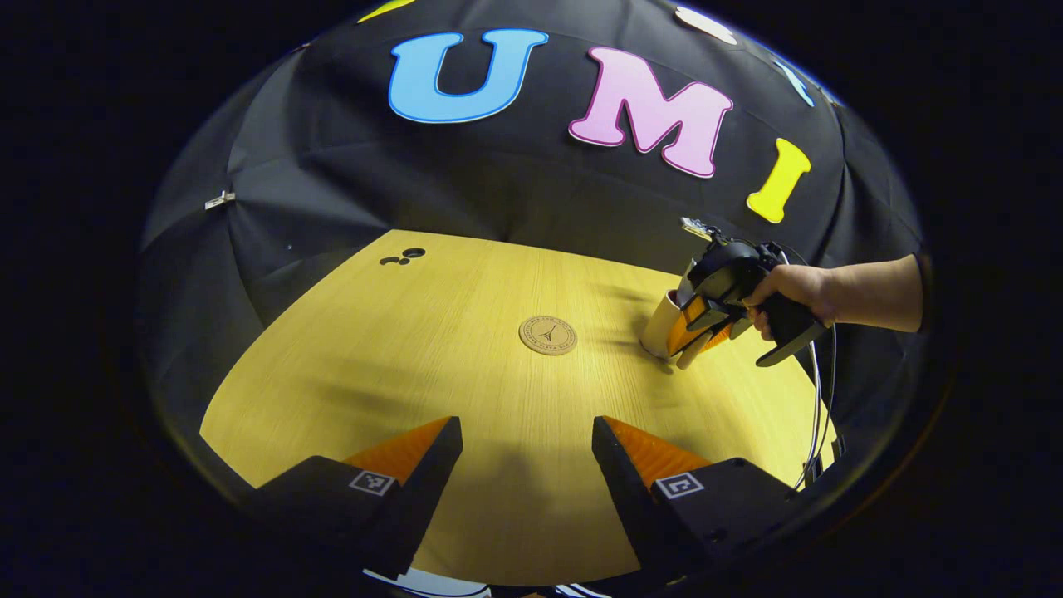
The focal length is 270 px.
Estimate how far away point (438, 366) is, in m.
0.314
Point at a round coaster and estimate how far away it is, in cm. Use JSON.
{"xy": [548, 335], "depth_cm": 39.7}
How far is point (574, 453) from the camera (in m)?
0.244
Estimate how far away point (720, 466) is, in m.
0.066
